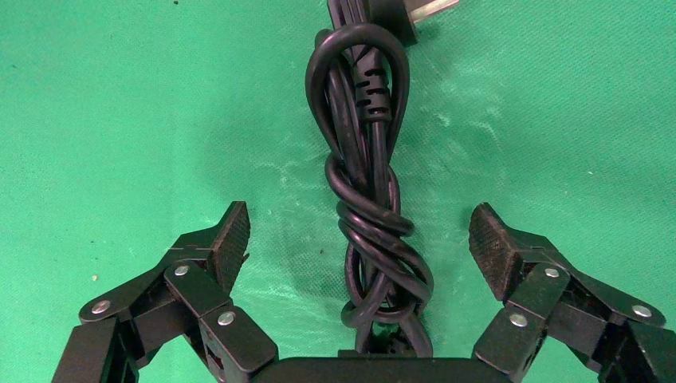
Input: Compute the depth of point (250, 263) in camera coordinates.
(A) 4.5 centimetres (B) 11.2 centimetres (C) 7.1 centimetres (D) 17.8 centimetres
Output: D
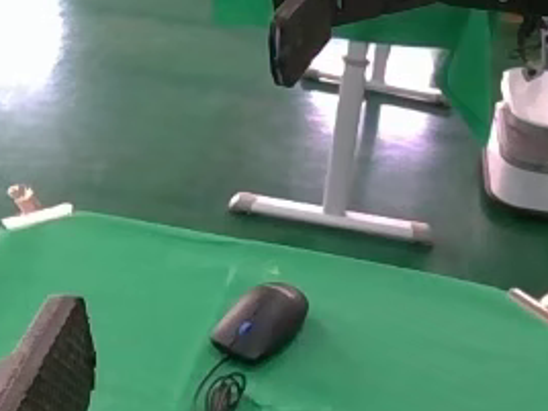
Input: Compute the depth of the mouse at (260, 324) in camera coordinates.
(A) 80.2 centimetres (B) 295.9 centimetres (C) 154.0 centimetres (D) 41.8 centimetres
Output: A
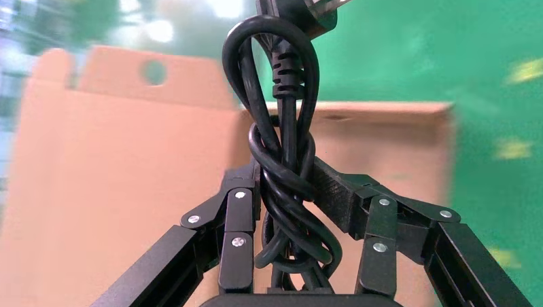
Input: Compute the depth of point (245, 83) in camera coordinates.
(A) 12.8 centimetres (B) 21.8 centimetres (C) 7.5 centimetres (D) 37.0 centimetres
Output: A
